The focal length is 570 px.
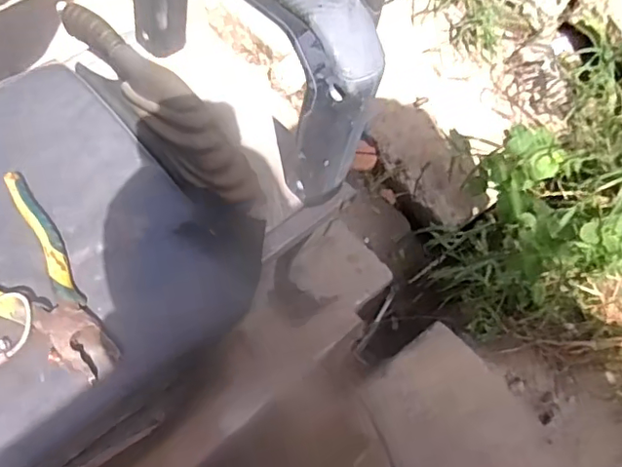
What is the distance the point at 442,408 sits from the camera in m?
1.14

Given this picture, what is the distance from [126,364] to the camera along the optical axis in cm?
40.6

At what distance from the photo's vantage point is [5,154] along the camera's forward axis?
483mm

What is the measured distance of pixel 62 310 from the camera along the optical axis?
407 mm

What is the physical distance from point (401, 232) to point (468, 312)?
0.28 m

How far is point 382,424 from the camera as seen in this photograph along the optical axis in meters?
1.11

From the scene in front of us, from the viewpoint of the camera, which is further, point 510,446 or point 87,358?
point 510,446

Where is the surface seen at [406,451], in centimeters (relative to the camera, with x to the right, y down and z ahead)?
(17.9, 42.1, 110.5)

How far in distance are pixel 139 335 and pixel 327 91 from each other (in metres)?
0.24

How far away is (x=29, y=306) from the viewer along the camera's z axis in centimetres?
40.1

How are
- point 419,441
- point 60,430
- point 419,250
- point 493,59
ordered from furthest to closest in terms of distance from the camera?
point 493,59
point 419,250
point 419,441
point 60,430

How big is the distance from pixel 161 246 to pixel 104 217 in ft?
0.18

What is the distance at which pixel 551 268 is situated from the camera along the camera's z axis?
4.270 ft

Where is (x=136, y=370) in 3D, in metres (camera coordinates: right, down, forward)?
(-0.130, 0.103, 0.406)

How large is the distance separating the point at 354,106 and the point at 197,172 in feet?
0.54

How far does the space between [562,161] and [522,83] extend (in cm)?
35.2

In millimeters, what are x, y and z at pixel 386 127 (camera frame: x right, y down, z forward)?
(179, -259, 1454)

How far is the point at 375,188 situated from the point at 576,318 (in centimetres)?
52.2

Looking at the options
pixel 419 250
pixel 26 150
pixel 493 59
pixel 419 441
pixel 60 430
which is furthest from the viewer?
pixel 493 59

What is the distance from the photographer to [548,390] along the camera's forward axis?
118.3cm

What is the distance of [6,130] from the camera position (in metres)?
0.49

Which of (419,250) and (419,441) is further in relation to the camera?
(419,250)

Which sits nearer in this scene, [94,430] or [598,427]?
[94,430]
